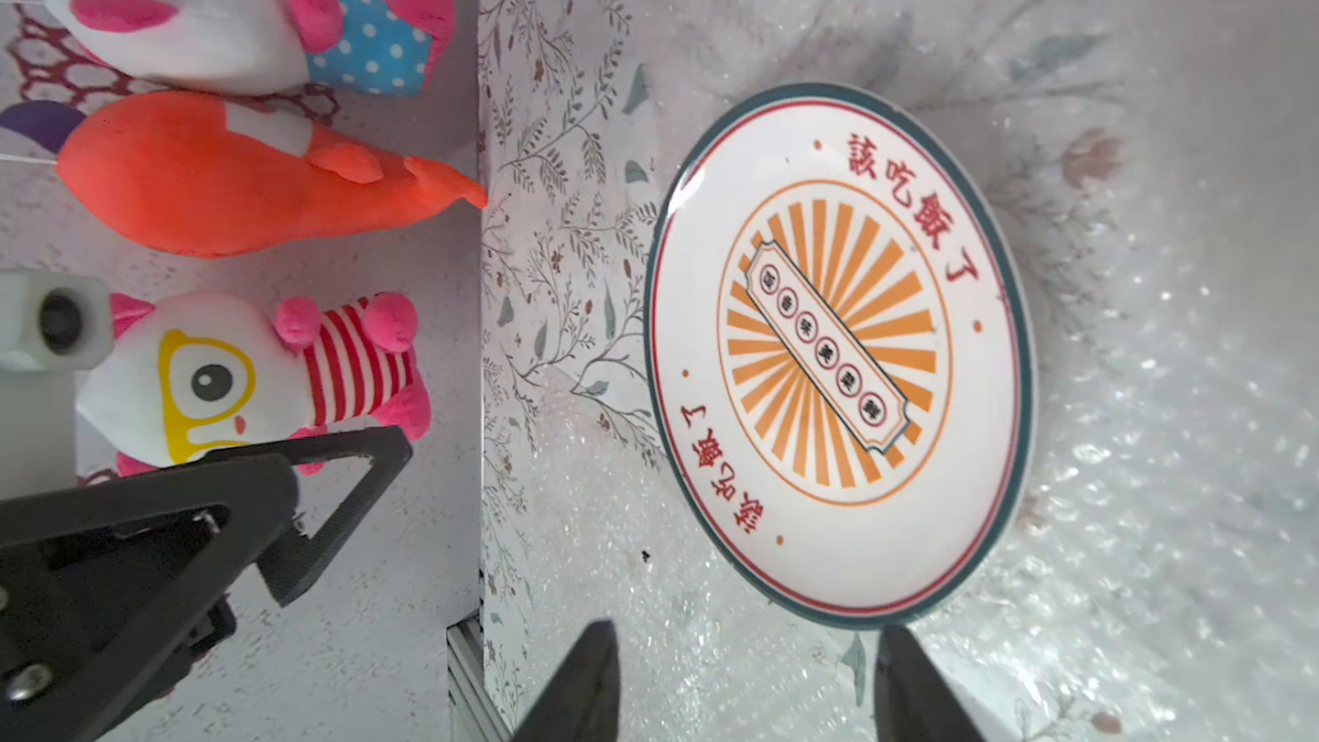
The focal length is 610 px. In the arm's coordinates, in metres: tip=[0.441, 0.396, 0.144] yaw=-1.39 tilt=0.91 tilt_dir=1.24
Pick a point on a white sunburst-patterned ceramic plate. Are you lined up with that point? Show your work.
White sunburst-patterned ceramic plate: at (841, 348)
Where the gripper would land if lowered straight down: (1068, 482)
Offset right in the image ~ -0.078 m
Offset up in the image ~ 0.030 m
Image right, in the arm's axes = (cos(yaw), sin(yaw)) = (cos(-1.39), sin(-1.39)) = (0.180, -0.984)
Image up, in the arm's axes = (-sin(yaw), cos(yaw)) = (0.984, 0.180)
Move = offset right * image right + offset up * image up = -0.078 * (0.180, -0.984) + 0.030 * (0.984, 0.180) = (0.015, 0.082) m
Target = tip + move = (0.441, 0.396) + (0.015, 0.082) = (0.456, 0.478) m
Distance to move = sqrt(0.015**2 + 0.082**2) = 0.083 m
Lined up (within 0.02 m)? 0.083 >= 0.02, so no
